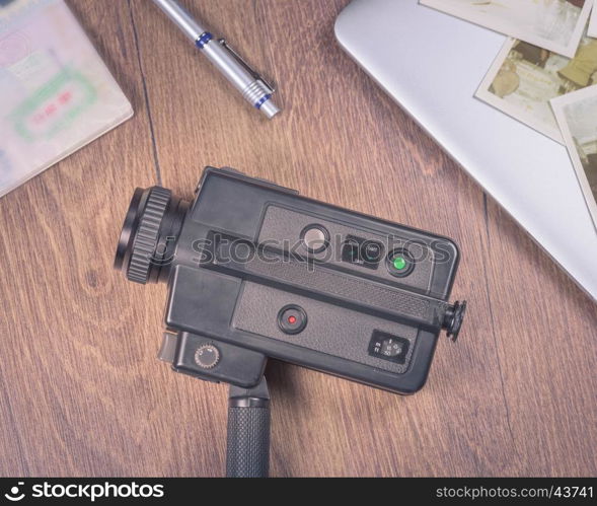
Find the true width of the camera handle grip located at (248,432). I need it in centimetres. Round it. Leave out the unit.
2
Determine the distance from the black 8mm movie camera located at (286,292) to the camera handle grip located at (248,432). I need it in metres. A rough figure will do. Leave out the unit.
0.08
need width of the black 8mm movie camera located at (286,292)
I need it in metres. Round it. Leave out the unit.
0.18
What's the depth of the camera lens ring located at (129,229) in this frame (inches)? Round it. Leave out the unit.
20
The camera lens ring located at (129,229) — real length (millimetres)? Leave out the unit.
46
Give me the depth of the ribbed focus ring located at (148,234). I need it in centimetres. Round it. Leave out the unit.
51
